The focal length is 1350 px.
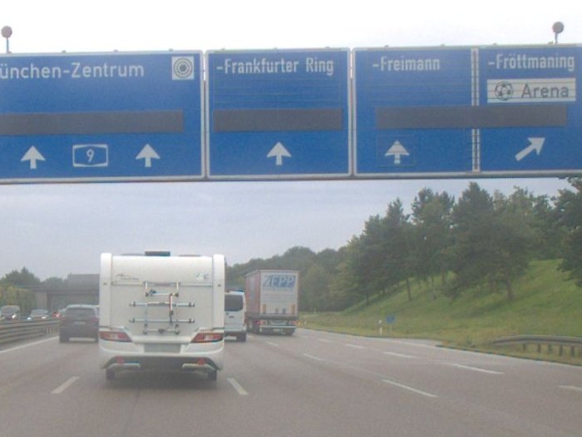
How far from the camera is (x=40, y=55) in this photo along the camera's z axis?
41.0 metres

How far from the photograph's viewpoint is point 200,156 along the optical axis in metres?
41.1

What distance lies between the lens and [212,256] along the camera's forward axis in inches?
989

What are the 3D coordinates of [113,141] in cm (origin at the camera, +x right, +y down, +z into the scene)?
(-539, -222, 4101)

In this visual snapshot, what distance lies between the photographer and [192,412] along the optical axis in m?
19.9

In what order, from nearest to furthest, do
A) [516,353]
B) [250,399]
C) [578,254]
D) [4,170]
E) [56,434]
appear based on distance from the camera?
[56,434] → [250,399] → [4,170] → [516,353] → [578,254]

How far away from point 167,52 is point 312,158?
213 inches

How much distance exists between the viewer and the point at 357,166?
41.3 metres

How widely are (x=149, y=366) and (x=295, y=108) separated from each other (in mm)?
17879

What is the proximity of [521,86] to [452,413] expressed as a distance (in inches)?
897

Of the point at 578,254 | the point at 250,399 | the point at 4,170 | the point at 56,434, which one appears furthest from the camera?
the point at 578,254

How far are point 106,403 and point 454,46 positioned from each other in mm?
22913

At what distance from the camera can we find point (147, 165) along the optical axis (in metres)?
41.0

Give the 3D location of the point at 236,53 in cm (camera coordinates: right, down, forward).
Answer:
(-167, -478, 4136)

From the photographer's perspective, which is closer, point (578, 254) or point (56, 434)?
point (56, 434)

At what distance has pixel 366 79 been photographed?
41.4 m

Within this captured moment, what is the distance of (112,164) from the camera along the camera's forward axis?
40971 millimetres

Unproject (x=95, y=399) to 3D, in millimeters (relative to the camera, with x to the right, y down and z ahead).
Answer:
(-3308, 2924, 22571)

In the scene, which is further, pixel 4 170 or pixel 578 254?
pixel 578 254

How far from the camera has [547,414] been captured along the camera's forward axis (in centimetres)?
2027

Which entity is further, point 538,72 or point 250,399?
point 538,72

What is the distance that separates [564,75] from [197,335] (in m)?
20.6

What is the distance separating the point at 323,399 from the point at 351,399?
477 mm
